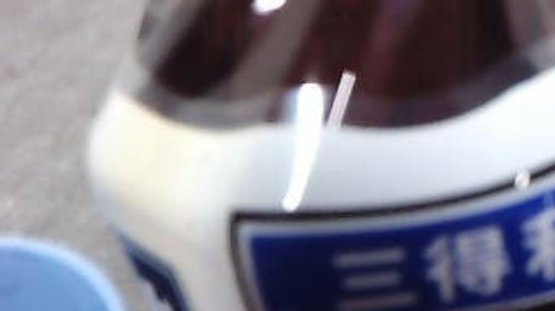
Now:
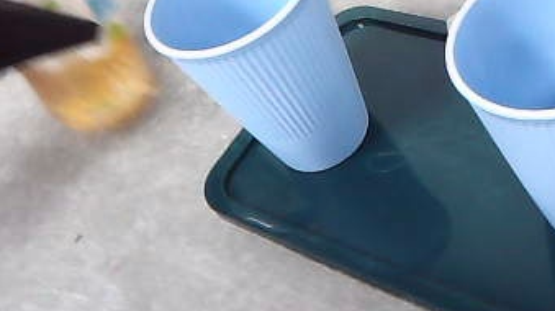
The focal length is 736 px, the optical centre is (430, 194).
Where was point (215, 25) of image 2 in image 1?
out of view
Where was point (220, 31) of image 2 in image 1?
out of view
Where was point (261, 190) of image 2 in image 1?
out of view
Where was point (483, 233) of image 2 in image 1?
out of view
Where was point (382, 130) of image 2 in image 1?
out of view
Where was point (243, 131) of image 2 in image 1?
out of view
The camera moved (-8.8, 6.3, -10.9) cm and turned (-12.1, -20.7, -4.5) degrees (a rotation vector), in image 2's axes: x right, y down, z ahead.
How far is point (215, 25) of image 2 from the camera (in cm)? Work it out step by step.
Match in image 1: out of view, so can't triangulate
Estimated depth ≈ 37.4 cm
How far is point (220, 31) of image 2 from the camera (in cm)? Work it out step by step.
Match in image 1: out of view, so can't triangulate
Estimated depth ≈ 37.8 cm
